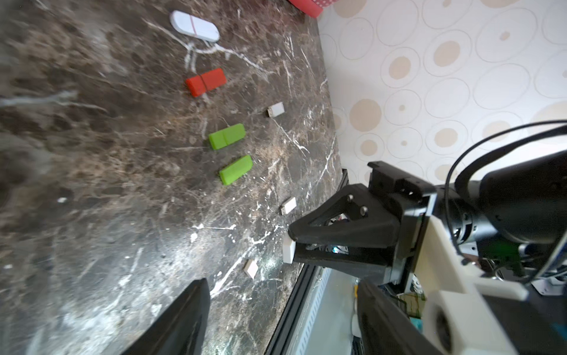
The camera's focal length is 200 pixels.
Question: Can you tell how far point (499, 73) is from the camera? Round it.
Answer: 20 inches

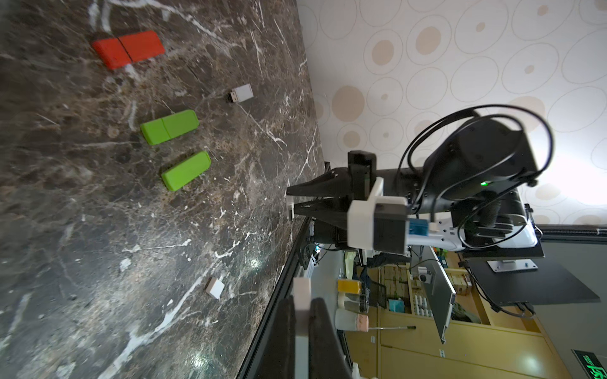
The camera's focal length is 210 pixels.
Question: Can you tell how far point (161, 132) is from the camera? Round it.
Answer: 8 inches

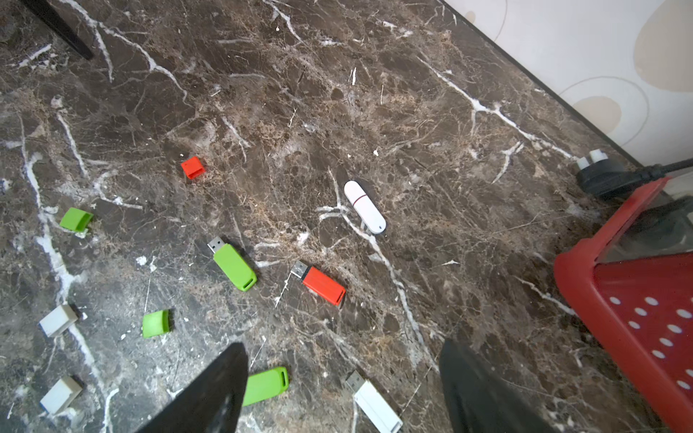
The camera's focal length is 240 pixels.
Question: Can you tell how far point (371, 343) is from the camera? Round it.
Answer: 9 inches

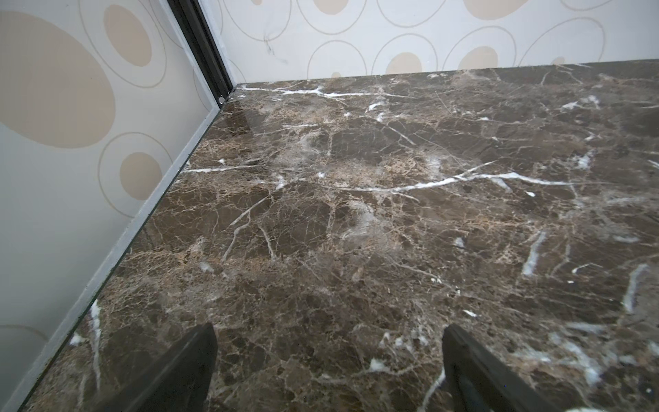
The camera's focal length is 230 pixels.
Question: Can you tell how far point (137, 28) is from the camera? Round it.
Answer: 11 inches

